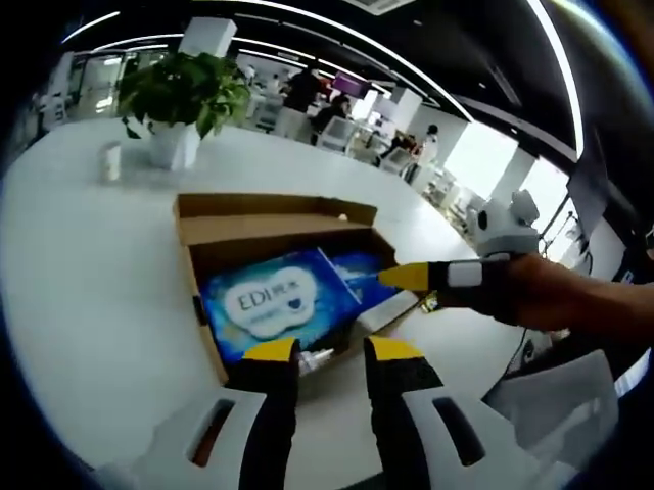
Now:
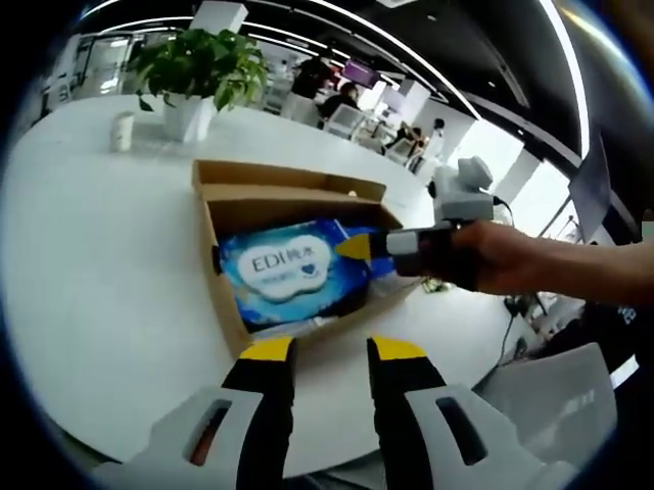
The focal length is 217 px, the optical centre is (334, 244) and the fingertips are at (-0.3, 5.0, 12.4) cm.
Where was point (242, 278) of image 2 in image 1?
[229, 317]
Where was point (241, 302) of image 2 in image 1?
[228, 345]
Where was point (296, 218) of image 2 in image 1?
[283, 250]
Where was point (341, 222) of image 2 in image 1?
[326, 250]
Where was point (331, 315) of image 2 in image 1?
[320, 350]
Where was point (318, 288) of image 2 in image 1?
[305, 322]
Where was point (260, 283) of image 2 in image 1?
[247, 321]
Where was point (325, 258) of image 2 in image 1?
[311, 291]
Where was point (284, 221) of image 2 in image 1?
[269, 254]
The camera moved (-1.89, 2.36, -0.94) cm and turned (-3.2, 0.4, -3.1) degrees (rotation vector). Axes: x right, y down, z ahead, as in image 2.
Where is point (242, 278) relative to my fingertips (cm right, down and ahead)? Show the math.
Match in image 1: (229, 317)
Lens distortion: too large to triangulate
Depth ~ 21.2 cm
Right of the camera ~ -9.7 cm
Down from the camera ~ 3.6 cm
From the fingertips = (right, down, depth) - fingertips = (-9.7, 3.6, 21.2) - (-0.3, 5.0, 12.4) = (-9.4, -1.4, 8.8) cm
Between the fingers? no
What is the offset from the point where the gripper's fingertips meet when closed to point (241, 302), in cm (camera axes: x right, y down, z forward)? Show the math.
Match in image 1: (228, 345)
Lens distortion: too large to triangulate
Depth ~ 19.2 cm
Right of the camera ~ -9.0 cm
Down from the camera ~ 5.7 cm
From the fingertips = (right, down, depth) - fingertips = (-9.0, 5.7, 19.2) - (-0.3, 5.0, 12.4) = (-8.7, 0.7, 6.8) cm
Between the fingers? no
